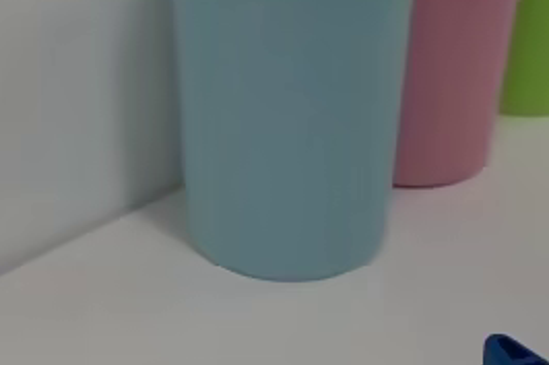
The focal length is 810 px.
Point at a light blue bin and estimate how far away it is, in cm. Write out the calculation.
Position in the image: (292, 87)
Edges: (178, 93), (401, 93)
Apparent size = 401 − 178 = 223 px
True size ≈ 14.5 cm
Depth = focal length × true size / apparent size = 810 × 14.5 / 223 = 52.7 cm
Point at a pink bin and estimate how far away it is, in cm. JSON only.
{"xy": [444, 23], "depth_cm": 58.7}
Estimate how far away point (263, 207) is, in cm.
53.3
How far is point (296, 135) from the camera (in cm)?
50.4
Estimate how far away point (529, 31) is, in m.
0.712
